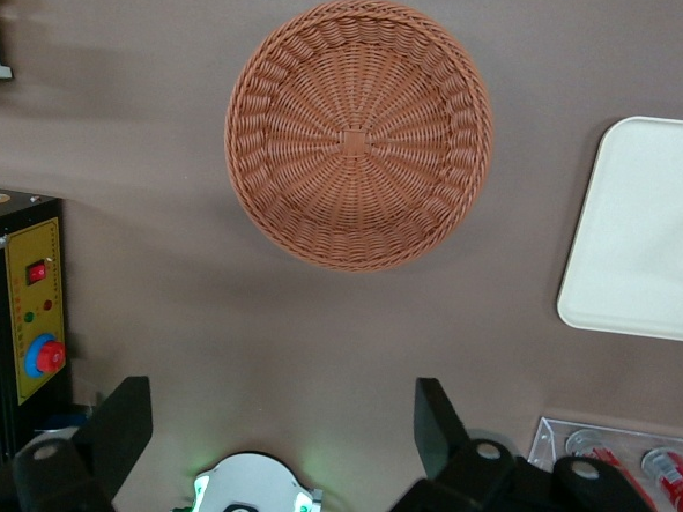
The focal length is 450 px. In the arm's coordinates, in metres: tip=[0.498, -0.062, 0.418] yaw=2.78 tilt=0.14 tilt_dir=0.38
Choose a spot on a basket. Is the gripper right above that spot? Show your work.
Basket: at (359, 135)
Spot straight below the gripper: (342, 197)
Error right in the image ≈ 0.021 m
Error up in the image ≈ 0.074 m
Image right, in the arm's axes = (cos(yaw), sin(yaw)) = (cos(2.78), sin(2.78)) = (-0.935, 0.354)
Image up, in the arm's axes = (-sin(yaw), cos(yaw)) = (-0.354, -0.935)
Move = error right × image right + error up × image up = 0.021 × (-0.935, 0.354) + 0.074 × (-0.354, -0.935) = (-0.046, -0.062) m
New position = tip + move = (0.498, -0.062) + (-0.046, -0.062) = (0.452, -0.124) m
Distance to move = √((-0.046)² + (-0.062)²) = 0.077 m
Lined up (within 0.02 m)? 0.077 ≥ 0.02, so no
